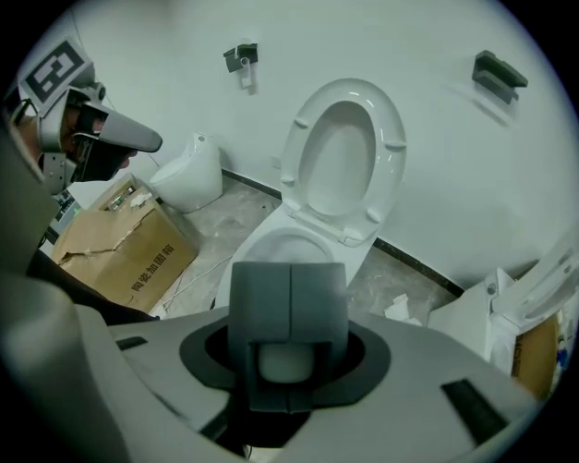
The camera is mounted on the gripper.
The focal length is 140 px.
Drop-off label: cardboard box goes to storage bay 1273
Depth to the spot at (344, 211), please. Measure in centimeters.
It's roughly 38.8 cm from the lens.
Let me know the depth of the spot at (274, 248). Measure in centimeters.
It's 57.0 cm away.
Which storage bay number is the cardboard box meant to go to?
Storage bay 1273
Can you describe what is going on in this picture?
The view looks past a grey and black gripper toward a white fixture with its oval seat raised, set against a pale wall. More white fixtures and an open cardboard box sit around it on a grey floor. At the upper left, a hand holds a device with a black and white square marker on it.
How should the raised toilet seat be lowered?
Hold it by the rim and ease it down slowly so it doesn't slam.
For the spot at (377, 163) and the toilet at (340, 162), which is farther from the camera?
The more distant is the toilet at (340, 162).
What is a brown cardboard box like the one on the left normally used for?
Packing and shipping goods
